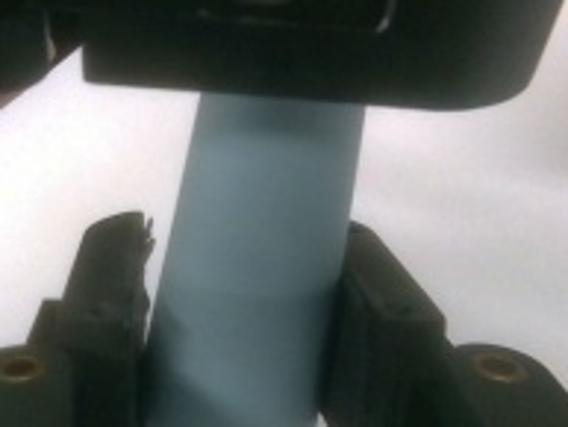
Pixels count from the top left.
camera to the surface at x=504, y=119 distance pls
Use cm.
The surface at x=504, y=119 sits about 23.6 cm away.

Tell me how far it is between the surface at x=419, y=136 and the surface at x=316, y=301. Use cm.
approx 17.0 cm

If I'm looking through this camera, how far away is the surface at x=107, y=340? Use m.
The depth is 0.071 m.

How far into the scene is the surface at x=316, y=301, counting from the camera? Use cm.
Roughly 8.3 cm.

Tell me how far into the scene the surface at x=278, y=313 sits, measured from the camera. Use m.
Its depth is about 0.080 m.

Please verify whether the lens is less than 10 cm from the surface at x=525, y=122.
No

